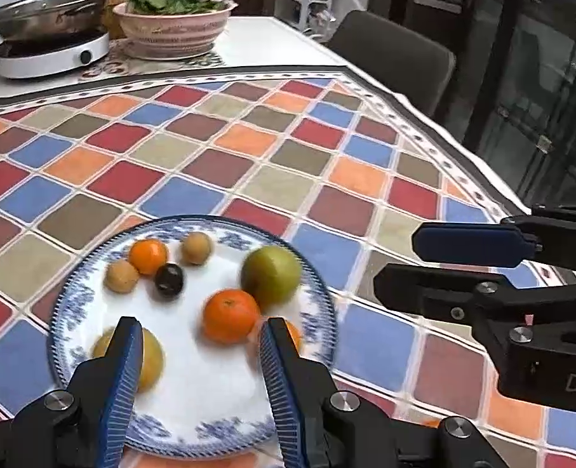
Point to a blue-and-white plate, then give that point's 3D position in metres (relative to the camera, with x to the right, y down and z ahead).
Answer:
[78,306], at (-0.161, 0.058, 0.269)

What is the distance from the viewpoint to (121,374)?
86mm

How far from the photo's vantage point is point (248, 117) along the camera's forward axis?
0.554 metres

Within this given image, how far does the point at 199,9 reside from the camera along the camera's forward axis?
0.717 m

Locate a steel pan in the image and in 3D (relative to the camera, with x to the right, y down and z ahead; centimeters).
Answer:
(45, 20), at (-41.7, -39.7, 52.9)

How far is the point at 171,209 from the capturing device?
38.4 centimetres

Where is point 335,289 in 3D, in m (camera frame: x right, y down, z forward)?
(0.043, 0.048, 0.343)

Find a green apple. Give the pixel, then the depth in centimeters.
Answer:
(271, 275), 28.6 centimeters

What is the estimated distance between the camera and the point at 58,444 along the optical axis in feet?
0.192

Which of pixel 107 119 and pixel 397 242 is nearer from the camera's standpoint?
pixel 397 242

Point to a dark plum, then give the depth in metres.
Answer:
(169, 280), 0.292 metres

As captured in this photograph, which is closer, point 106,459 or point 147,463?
point 106,459

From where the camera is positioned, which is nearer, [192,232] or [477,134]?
[192,232]

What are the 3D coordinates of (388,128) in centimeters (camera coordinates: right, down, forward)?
(16.8, -16.7, 60.8)

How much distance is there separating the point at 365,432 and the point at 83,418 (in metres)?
0.059

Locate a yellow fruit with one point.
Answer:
[151, 361]

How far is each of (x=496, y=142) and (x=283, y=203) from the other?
1362mm

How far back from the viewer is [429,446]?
0.231ft

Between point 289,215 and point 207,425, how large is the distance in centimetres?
23.3

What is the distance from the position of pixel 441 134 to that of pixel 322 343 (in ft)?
1.611

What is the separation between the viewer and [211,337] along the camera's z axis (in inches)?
11.14

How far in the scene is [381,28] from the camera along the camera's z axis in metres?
0.828
